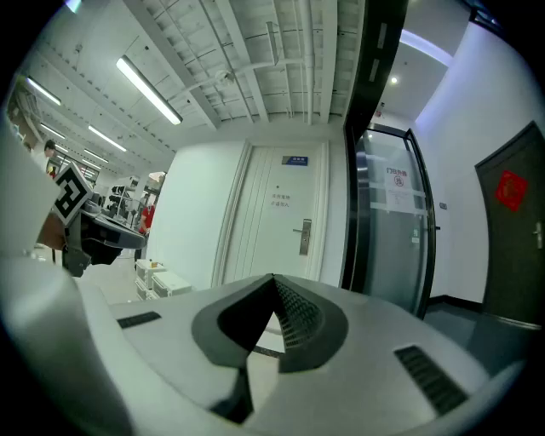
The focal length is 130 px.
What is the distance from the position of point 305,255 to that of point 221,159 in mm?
1602

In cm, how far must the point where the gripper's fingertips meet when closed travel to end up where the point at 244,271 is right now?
127.5

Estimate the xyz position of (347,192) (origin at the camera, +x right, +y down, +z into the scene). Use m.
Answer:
(0.763, -0.231, 1.216)

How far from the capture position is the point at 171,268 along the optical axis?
133.6cm

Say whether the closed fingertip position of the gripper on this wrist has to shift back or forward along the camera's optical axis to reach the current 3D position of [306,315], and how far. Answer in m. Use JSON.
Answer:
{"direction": "back", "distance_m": 0.041}

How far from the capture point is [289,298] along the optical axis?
8.2 cm

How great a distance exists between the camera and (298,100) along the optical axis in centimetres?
150.6

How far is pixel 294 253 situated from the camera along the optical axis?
1201mm

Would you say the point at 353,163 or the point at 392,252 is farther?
the point at 353,163

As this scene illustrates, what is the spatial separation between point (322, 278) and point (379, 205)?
843mm

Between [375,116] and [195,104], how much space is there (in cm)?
283.2

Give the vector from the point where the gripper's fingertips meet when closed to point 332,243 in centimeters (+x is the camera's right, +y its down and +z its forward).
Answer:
(56.0, 21.9, 103.4)

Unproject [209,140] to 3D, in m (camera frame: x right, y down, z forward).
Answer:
(-1.072, -1.215, 1.832)

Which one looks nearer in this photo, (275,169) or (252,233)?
(252,233)

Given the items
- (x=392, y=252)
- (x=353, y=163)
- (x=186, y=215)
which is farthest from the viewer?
(x=186, y=215)

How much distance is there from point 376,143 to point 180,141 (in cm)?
373.0

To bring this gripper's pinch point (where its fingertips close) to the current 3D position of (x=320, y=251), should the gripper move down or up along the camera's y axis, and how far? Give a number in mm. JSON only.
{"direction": "down", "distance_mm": 289}

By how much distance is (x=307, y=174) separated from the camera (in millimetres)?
1403

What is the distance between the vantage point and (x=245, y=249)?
1.29 meters

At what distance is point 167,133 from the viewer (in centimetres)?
214.9

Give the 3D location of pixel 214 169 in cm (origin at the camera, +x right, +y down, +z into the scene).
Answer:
(-80.7, -60.2, 160.0)

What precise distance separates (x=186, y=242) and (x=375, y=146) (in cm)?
247.0

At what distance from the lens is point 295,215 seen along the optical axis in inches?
51.11

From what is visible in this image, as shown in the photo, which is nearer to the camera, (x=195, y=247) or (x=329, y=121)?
(x=195, y=247)

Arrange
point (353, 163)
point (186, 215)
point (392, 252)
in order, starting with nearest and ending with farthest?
1. point (392, 252)
2. point (353, 163)
3. point (186, 215)

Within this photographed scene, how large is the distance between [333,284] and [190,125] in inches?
134.83

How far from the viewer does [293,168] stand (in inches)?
57.31
